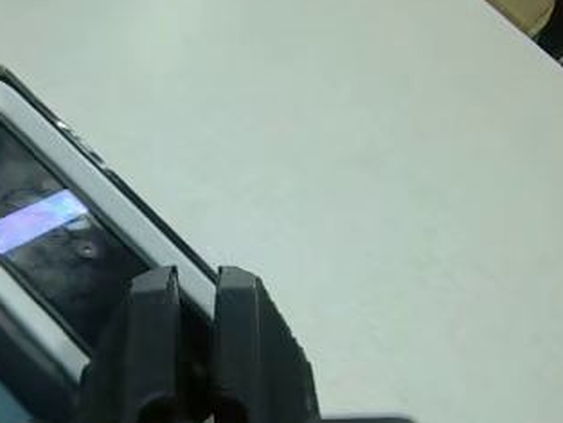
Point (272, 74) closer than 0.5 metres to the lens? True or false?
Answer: True
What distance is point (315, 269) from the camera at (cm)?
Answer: 18.5 centimetres
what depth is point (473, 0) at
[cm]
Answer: 54.8 centimetres
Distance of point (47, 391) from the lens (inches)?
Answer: 3.7 inches
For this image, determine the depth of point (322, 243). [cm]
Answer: 19.7 centimetres
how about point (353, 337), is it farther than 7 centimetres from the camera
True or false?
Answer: True
